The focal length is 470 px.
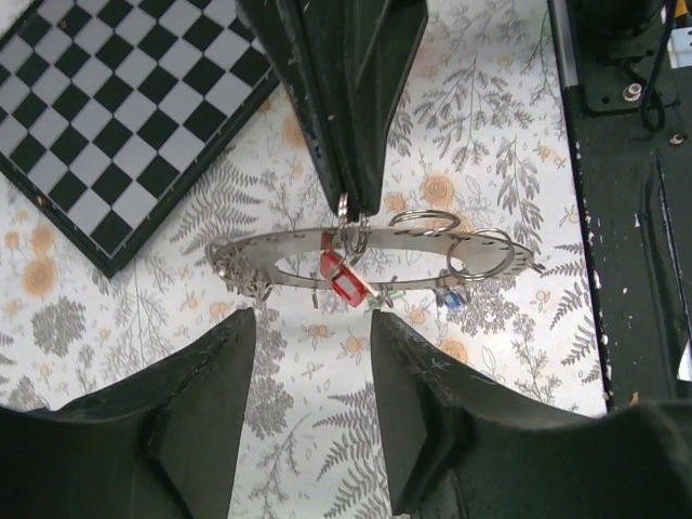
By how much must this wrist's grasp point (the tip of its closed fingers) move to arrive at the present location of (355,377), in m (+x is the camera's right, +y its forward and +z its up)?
(0.020, 0.252, -0.082)

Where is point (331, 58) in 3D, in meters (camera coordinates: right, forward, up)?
(-0.004, 0.120, 0.051)

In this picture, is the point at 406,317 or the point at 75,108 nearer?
the point at 406,317

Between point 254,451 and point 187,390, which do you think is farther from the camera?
point 254,451

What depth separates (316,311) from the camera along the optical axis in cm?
41.7

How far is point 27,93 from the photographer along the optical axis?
19.13 inches

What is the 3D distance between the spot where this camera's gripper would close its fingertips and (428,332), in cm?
26.9

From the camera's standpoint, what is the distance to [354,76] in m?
0.125

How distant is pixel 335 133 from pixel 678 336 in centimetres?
37.3

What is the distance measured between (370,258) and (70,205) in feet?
1.000

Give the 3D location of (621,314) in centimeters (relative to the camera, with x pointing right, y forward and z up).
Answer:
(22.0, 38.5, -4.4)

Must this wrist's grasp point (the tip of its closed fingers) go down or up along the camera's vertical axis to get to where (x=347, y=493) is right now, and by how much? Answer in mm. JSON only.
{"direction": "down", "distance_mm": 174}

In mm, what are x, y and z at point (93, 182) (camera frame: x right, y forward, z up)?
(-255, 451, 78)

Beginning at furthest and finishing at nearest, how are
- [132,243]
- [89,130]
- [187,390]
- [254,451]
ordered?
1. [89,130]
2. [132,243]
3. [254,451]
4. [187,390]

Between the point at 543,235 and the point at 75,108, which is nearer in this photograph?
the point at 543,235

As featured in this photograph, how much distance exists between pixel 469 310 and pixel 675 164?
0.208 metres

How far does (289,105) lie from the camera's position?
1.522ft

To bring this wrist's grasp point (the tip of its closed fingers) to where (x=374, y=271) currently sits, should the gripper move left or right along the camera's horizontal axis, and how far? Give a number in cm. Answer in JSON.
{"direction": "right", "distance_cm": 3.7}

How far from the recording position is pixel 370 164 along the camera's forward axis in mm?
137

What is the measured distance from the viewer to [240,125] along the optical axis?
451 mm

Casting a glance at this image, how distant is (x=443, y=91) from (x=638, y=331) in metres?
0.265

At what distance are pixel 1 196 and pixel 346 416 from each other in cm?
44.3

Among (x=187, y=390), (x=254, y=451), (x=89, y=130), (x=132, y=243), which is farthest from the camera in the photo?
(x=89, y=130)

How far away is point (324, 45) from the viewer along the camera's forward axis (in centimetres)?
11.8

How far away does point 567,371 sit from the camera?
0.382 metres

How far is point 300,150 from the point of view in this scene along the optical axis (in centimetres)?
45.2

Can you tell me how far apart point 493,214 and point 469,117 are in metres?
0.096
